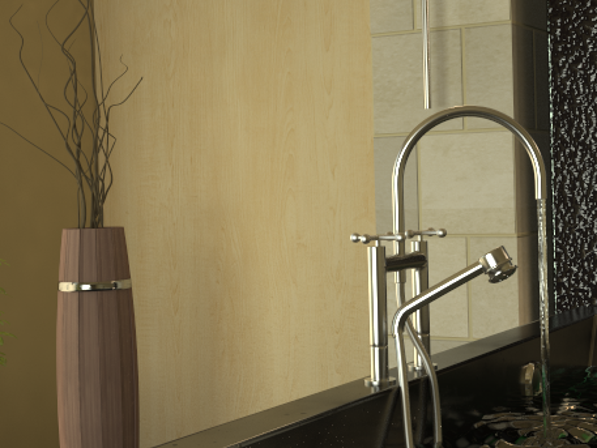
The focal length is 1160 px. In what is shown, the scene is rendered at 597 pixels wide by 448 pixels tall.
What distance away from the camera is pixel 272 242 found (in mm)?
4162

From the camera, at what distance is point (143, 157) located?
446cm

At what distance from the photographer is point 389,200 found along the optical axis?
355 centimetres

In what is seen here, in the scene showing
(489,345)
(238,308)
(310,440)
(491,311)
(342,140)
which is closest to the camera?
(310,440)

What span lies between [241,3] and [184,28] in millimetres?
264

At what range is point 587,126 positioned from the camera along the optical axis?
3228 mm

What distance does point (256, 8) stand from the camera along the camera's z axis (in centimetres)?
416

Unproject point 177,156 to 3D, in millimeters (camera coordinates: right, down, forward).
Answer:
(-455, -256, 4371)

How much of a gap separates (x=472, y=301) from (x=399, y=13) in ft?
2.94

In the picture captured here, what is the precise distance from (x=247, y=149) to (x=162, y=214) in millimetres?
460

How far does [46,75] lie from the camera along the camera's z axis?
171 inches

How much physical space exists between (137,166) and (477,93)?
62.6 inches

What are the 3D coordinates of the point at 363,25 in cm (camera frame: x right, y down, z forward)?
(22, -68, 393)

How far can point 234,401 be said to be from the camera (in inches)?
168

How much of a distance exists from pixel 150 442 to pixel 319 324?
2.96 feet

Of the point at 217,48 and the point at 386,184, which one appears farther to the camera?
the point at 217,48

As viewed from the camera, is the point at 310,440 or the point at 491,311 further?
the point at 491,311

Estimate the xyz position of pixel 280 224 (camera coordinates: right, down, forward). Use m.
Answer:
(-0.06, 0.00, 4.14)

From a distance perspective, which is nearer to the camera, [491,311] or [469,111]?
[469,111]

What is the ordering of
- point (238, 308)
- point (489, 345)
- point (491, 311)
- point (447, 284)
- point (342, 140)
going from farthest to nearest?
point (238, 308) → point (342, 140) → point (491, 311) → point (489, 345) → point (447, 284)

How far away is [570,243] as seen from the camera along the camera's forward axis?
327 cm

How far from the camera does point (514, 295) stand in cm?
335

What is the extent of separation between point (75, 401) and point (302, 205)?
43.5 inches
